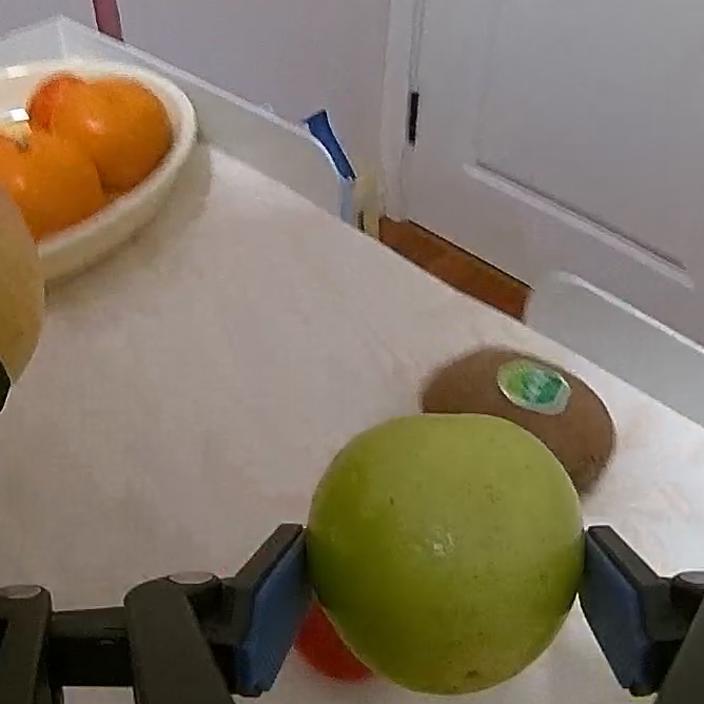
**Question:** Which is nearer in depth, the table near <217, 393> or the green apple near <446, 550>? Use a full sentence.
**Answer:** In the depth comparison of the table near <217, 393> and the green apple near <446, 550>, the closer one is the green apple.

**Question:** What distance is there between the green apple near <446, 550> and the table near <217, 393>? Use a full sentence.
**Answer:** A string stretched from the green apple near <446, 550> to the table near <217, 393> would measure 17.6 cm.

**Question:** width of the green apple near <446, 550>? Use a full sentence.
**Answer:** A gripper closing on the green apple near <446, 550> needs an opening of about 4.5 cm.

